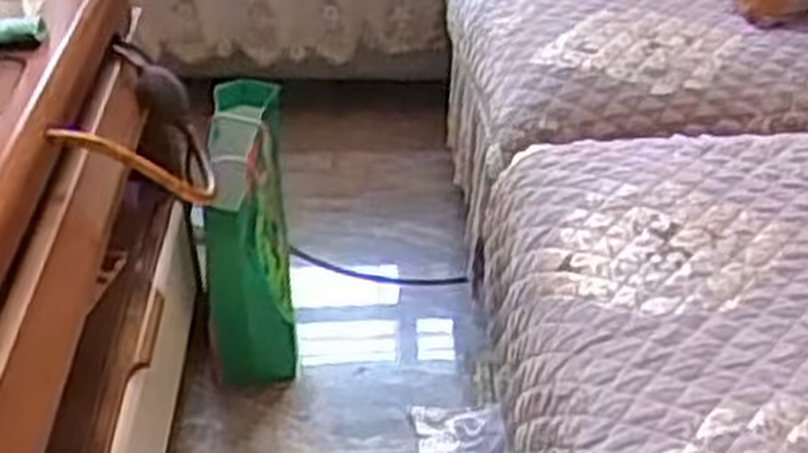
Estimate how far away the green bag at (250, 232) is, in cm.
155.8
